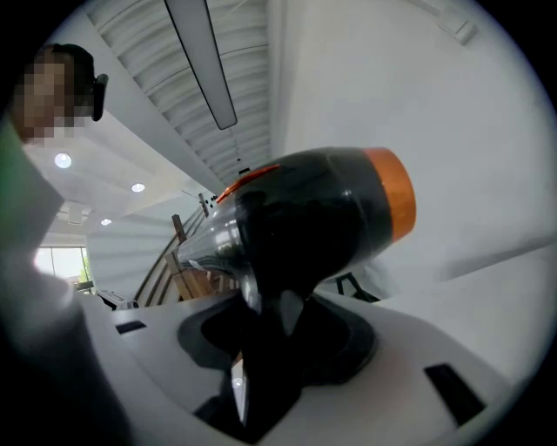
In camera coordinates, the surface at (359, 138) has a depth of 0.57 meters.
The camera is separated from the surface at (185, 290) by 0.69 meters.
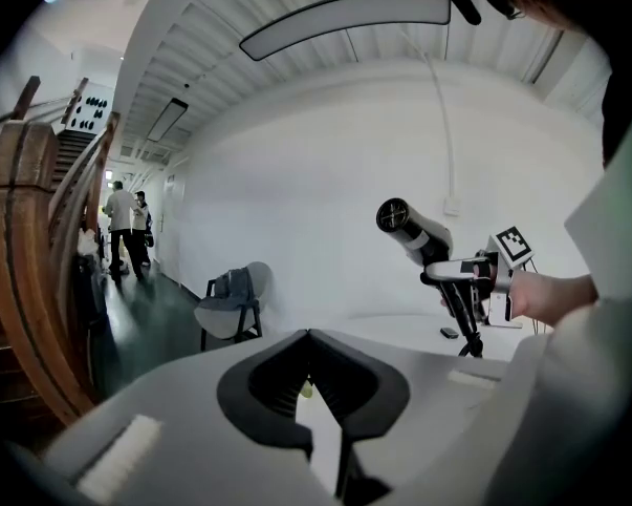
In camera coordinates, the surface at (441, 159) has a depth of 0.70 meters.
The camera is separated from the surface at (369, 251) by 0.90 meters.
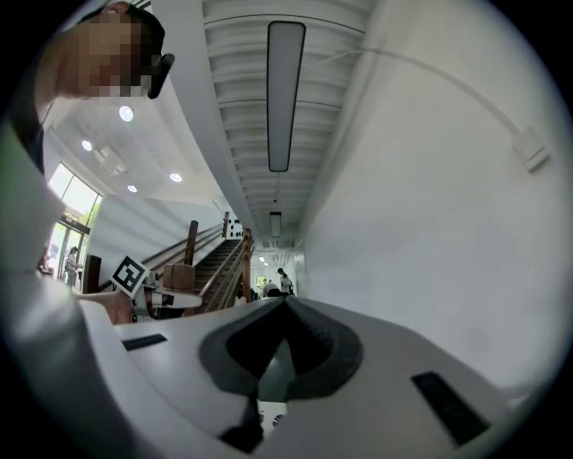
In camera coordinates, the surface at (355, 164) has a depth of 0.93 meters.
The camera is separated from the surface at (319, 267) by 1.93 meters.
